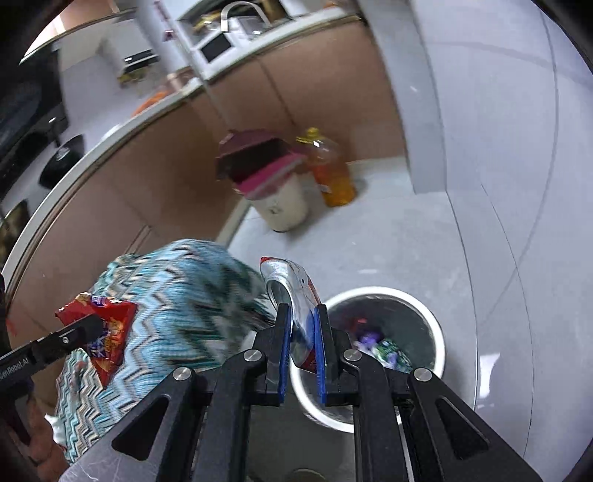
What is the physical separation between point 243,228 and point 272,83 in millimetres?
753

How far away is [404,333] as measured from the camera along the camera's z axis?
15.59 inches

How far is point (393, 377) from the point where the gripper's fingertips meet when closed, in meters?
0.07

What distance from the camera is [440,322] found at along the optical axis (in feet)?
1.69

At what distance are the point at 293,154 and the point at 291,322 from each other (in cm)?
84.1

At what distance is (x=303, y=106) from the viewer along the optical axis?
83.7 cm

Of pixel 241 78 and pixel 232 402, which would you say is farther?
pixel 241 78

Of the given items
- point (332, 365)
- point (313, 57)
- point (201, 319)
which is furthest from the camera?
point (313, 57)

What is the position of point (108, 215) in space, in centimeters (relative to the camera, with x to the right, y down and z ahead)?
(-68.5, -13.4, 58.6)

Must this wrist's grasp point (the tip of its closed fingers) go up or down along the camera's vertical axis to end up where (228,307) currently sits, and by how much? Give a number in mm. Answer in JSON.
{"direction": "down", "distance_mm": 47}

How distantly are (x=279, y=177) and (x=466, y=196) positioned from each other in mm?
639

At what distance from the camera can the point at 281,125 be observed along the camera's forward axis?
93.0 centimetres

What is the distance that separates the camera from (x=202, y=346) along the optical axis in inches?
9.91

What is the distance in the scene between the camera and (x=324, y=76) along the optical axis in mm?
707

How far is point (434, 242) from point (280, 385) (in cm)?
76.4

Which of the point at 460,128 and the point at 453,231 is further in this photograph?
the point at 453,231

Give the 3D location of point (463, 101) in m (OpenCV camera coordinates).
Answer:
(0.355, -0.333, 0.324)

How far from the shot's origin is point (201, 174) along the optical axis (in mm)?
997

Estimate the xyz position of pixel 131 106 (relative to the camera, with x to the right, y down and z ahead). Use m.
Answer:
(-1.181, -1.010, 0.997)

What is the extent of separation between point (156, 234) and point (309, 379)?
31.15 inches

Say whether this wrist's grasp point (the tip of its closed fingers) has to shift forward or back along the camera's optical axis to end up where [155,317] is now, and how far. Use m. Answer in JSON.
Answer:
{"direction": "forward", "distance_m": 0.111}

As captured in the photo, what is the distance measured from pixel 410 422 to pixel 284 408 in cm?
61.9

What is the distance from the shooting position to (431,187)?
804mm

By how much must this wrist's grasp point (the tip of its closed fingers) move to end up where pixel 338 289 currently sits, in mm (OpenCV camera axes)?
(116, 82, 596)

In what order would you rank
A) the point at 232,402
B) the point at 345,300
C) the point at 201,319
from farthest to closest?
the point at 345,300, the point at 201,319, the point at 232,402

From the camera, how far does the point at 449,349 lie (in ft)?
1.50

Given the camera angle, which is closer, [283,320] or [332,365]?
[332,365]
